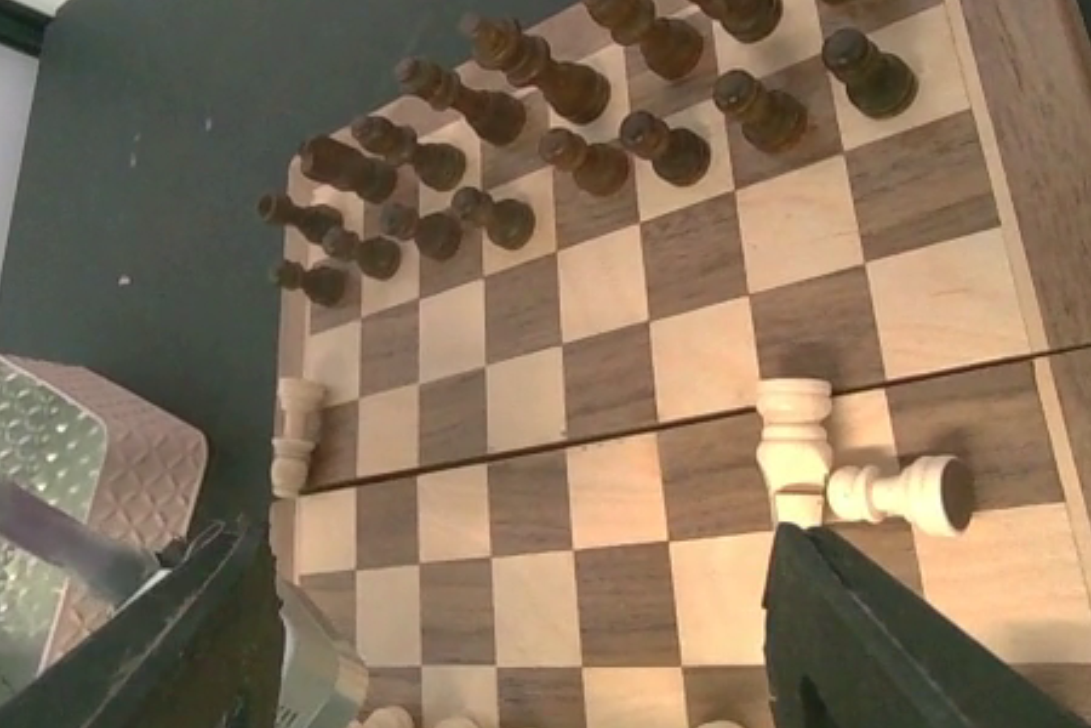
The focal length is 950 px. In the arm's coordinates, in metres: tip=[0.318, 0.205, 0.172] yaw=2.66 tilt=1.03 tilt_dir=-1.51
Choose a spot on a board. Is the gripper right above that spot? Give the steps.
Board: at (949, 239)
Spot straight below the gripper: (964, 600)
Error right in the picture ~ 0.010 m
Error up in the picture ~ 0.076 m
Picture right, in the arm's axes = (cos(yaw), sin(yaw)) = (cos(2.66), sin(2.66)) = (-0.886, 0.463)
Picture up, in the arm's axes = (-sin(yaw), cos(yaw)) = (-0.463, -0.886)
Move = error right * picture right + error up * picture up = 0.010 * (-0.886, 0.463) + 0.076 * (-0.463, -0.886) = (-0.044, -0.063) m
New position = tip + move = (0.318, 0.205) + (-0.044, -0.063) = (0.274, 0.142) m
Length of the move = sqrt((-0.044)**2 + (-0.063)**2) = 0.077 m
Lined up (within 0.02 m)? 0.077 >= 0.02, so no
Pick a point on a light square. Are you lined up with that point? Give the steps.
Light square: at (949, 311)
Spot straight below the gripper: (964, 600)
Error right in the picture ~ 0.007 m
Error up in the picture ~ 0.060 m
Picture right, in the arm's axes = (cos(yaw), sin(yaw)) = (cos(2.66), sin(2.66)) = (-0.886, 0.463)
Picture up, in the arm's axes = (-sin(yaw), cos(yaw)) = (-0.463, -0.886)
Move = error right * picture right + error up * picture up = 0.007 * (-0.886, 0.463) + 0.060 * (-0.463, -0.886) = (-0.034, -0.050) m
New position = tip + move = (0.318, 0.205) + (-0.034, -0.050) = (0.284, 0.155) m
Length of the move = sqrt((-0.034)**2 + (-0.050)**2) = 0.060 m
Lined up (within 0.02 m)? 0.060 >= 0.02, so no
